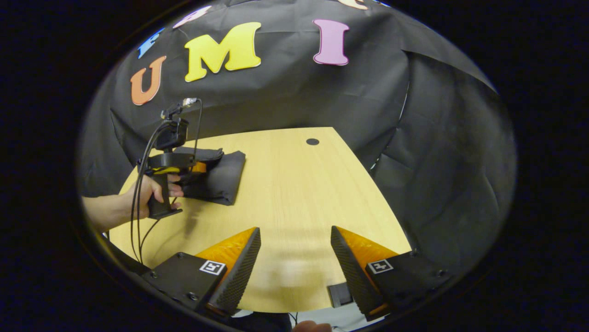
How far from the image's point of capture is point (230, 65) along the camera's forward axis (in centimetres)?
41.8

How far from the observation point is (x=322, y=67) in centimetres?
47.2

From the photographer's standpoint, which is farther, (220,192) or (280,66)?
(280,66)

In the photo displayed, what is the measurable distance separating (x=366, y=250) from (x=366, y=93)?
74.7cm

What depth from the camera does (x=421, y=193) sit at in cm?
73.1

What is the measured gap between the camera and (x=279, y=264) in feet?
0.80

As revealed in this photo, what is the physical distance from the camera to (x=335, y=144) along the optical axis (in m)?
0.59

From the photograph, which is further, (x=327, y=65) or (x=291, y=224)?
(x=327, y=65)

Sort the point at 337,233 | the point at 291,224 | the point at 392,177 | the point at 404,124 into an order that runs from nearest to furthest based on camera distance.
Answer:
1. the point at 337,233
2. the point at 291,224
3. the point at 404,124
4. the point at 392,177

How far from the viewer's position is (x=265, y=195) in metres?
0.39

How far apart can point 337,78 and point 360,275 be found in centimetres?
70.4

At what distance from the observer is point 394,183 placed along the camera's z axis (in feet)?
3.03

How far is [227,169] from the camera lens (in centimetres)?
42.6

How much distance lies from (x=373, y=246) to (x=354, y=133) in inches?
30.50

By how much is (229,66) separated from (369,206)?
743mm

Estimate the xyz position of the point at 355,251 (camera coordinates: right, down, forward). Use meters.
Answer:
(0.046, 0.072, 0.095)

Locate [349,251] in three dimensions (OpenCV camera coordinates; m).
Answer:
(0.042, 0.072, 0.096)
